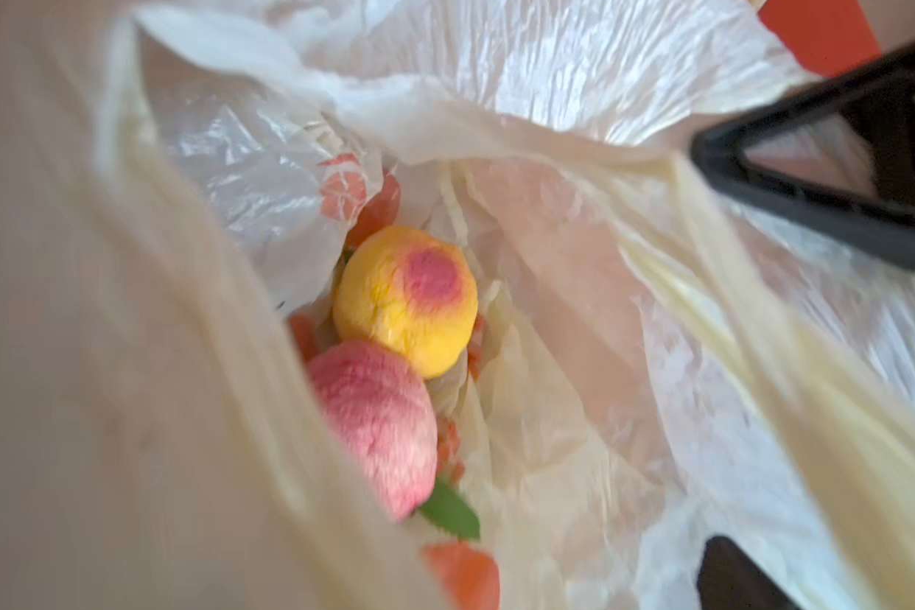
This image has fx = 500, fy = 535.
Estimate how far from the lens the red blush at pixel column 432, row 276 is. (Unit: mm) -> 218
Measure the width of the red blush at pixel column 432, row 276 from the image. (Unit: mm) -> 26
